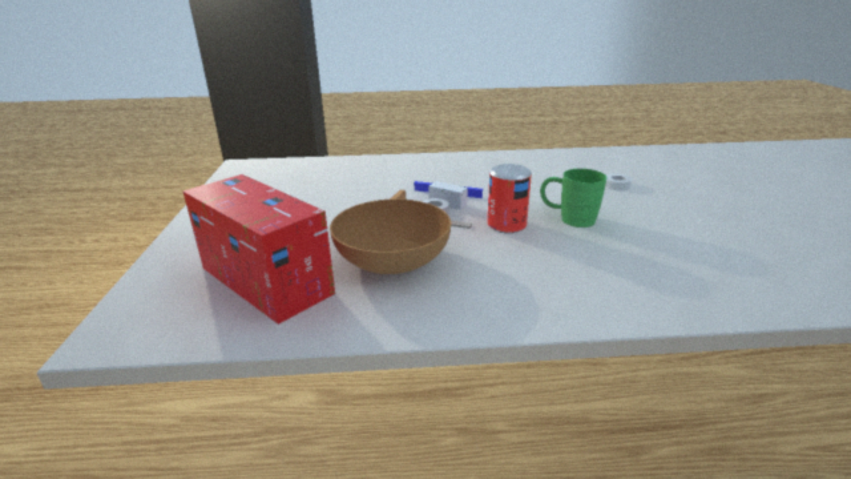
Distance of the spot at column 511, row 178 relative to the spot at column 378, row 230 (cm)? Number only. 24.8
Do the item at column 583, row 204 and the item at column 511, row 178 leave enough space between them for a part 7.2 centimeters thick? nope
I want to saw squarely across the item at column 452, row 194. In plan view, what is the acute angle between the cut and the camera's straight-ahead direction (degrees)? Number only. 31
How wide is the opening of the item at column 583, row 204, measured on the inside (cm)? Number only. 7.3
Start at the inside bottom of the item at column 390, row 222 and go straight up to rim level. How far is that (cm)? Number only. 6.0
